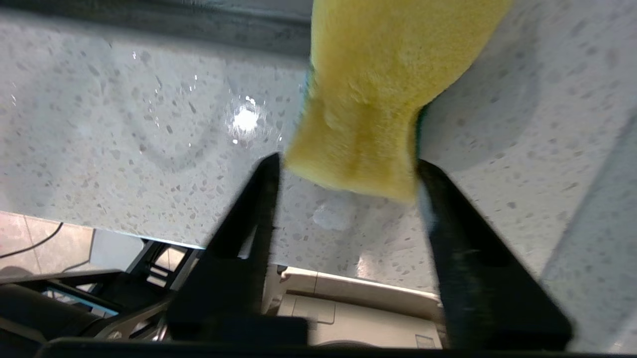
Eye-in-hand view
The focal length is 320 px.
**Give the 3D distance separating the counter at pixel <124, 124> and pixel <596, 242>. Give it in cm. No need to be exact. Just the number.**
23

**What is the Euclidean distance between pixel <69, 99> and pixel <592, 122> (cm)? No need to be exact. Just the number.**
24

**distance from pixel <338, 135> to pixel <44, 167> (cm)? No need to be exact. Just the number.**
17

